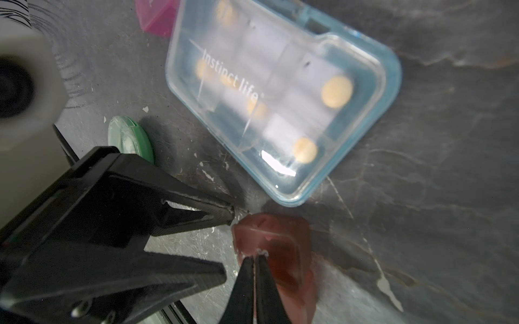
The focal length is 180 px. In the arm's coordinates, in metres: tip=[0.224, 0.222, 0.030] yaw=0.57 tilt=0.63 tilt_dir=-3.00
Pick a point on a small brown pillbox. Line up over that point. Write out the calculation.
Small brown pillbox: pixel (277, 246)
Spot straight below the gripper: (278, 238)
Offset right in the image: about 0.010 m
Offset up in the image: about 0.012 m (measured in the arm's xy plane; from this camera angle, the point appears below the landing spot)
Image right, in the arm's axes = (cos(yaw), sin(yaw)) = (cos(0.57), sin(0.57)) = (0.842, 0.540)
Image up, in the arm's axes = (-sin(yaw), cos(yaw)) = (-0.540, 0.842)
Move = offset right * image right + offset up * image up = 0.010 * (0.842, 0.540) + 0.012 * (-0.540, 0.842) = (0.002, 0.016) m
Goal = tip + move = (0.224, 0.222) + (0.002, 0.016) = (0.226, 0.238) m
Distance to move = sqrt(0.002^2 + 0.016^2) = 0.016 m
Already lined up (within 0.02 m)? 0.016 < 0.02, so yes
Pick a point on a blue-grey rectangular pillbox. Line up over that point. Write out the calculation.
Blue-grey rectangular pillbox: pixel (280, 107)
Spot straight below the gripper: (278, 238)
Offset right in the image: about 0.003 m
Offset up in the image: about 0.075 m
Image right, in the arm's axes = (cos(yaw), sin(yaw)) = (cos(0.57), sin(0.57)) = (0.842, 0.540)
Image up, in the arm's axes = (-sin(yaw), cos(yaw)) = (-0.540, 0.842)
Move = offset right * image right + offset up * image up = 0.003 * (0.842, 0.540) + 0.075 * (-0.540, 0.842) = (-0.038, 0.065) m
Goal = tip + move = (0.224, 0.222) + (-0.038, 0.065) = (0.186, 0.287) m
Distance to move = sqrt((-0.038)^2 + 0.065^2) = 0.075 m
Already lined up (within 0.02 m)? 0.075 >= 0.02, so no
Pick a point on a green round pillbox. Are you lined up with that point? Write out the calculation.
Green round pillbox: pixel (131, 137)
Spot straight below the gripper: (278, 238)
Offset right in the image: about -0.144 m
Offset up in the image: about 0.055 m
Image right, in the arm's axes = (cos(yaw), sin(yaw)) = (cos(0.57), sin(0.57)) = (0.842, 0.540)
Image up, in the arm's axes = (-sin(yaw), cos(yaw)) = (-0.540, 0.842)
Move = offset right * image right + offset up * image up = -0.144 * (0.842, 0.540) + 0.055 * (-0.540, 0.842) = (-0.151, -0.031) m
Goal = tip + move = (0.224, 0.222) + (-0.151, -0.031) = (0.073, 0.191) m
Distance to move = sqrt((-0.151)^2 + (-0.031)^2) = 0.154 m
Lined up (within 0.02 m)? 0.154 >= 0.02, so no
